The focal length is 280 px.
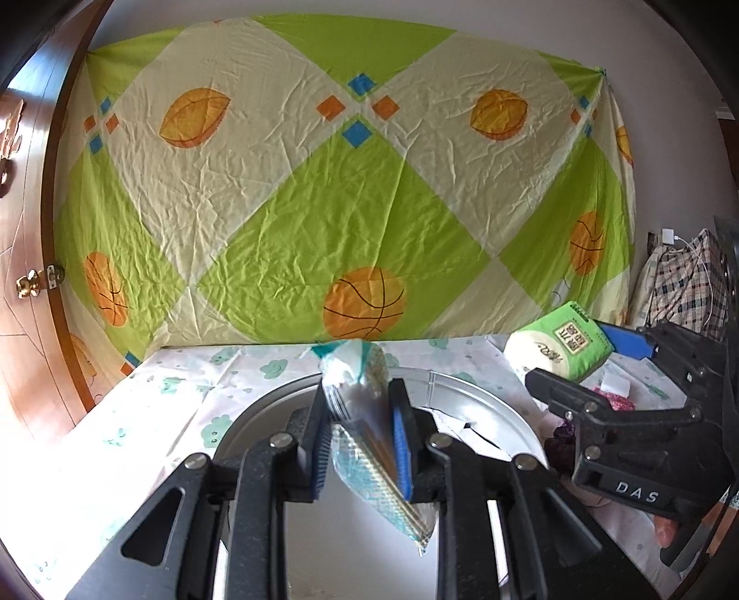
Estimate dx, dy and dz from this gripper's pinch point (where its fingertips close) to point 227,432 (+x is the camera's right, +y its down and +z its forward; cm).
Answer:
(-11.0, 6.2, 7.1)

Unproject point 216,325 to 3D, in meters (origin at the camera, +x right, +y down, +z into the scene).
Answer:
(-0.271, 0.018, 0.482)

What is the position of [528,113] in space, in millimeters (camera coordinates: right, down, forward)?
(338, -409, 386)

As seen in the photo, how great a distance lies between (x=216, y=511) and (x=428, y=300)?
491 millimetres

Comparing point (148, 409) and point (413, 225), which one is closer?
point (148, 409)

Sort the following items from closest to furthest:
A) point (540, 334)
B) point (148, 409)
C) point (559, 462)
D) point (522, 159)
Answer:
point (540, 334)
point (559, 462)
point (148, 409)
point (522, 159)

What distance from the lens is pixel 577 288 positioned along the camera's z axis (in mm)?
535

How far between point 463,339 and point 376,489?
1.584 feet

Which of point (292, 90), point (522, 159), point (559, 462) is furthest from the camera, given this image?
point (522, 159)

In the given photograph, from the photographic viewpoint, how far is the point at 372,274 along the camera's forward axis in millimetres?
471

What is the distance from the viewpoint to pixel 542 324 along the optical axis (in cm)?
15.1

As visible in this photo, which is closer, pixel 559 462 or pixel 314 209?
pixel 559 462

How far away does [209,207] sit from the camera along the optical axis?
0.400 meters

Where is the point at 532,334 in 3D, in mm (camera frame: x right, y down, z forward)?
(103, 11, 146)

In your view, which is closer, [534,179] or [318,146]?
[318,146]

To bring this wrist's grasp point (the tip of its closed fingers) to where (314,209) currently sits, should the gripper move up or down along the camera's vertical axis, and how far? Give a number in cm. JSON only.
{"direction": "up", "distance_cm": 20.4}

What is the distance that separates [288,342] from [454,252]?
345mm

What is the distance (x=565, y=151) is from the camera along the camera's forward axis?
0.415 meters

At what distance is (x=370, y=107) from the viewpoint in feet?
1.223

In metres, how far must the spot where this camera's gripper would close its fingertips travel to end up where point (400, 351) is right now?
0.385

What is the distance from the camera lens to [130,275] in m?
0.416

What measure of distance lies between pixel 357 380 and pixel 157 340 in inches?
22.61

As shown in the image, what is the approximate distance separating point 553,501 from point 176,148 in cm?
59.2

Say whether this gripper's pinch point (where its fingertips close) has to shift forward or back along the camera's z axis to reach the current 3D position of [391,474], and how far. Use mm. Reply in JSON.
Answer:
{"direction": "back", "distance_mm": 34}

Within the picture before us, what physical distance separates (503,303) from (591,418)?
505mm

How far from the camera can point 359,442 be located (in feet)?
0.317

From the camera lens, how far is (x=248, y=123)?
1.182 feet
